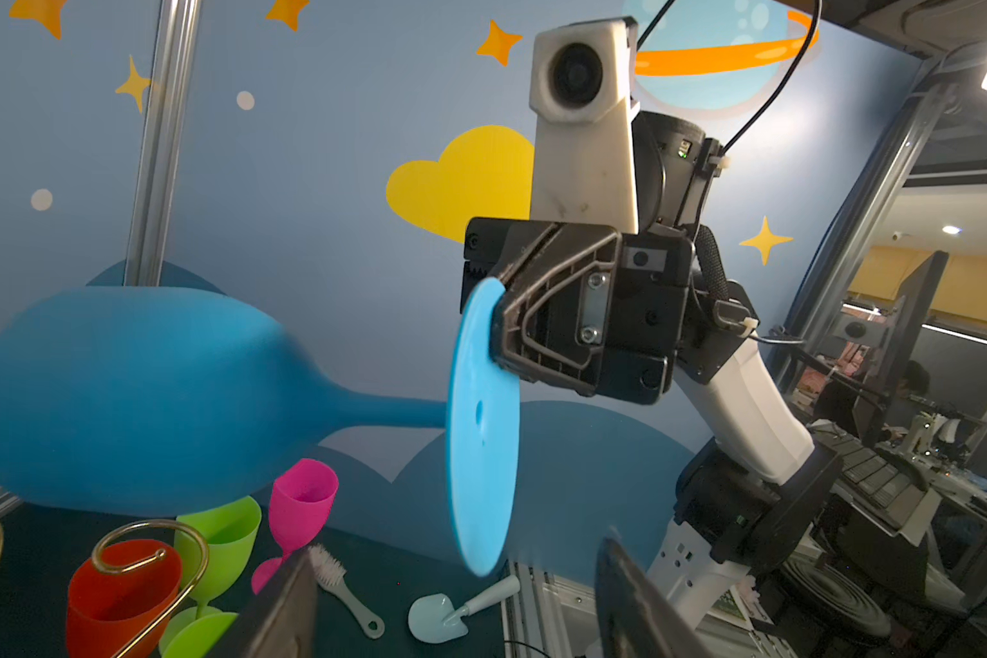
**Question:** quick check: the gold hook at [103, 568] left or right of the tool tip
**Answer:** Left

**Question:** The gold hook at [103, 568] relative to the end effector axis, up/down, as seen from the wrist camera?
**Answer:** Down: 27.5 centimeters

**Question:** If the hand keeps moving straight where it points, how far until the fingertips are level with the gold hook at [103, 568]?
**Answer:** 18.0 centimeters

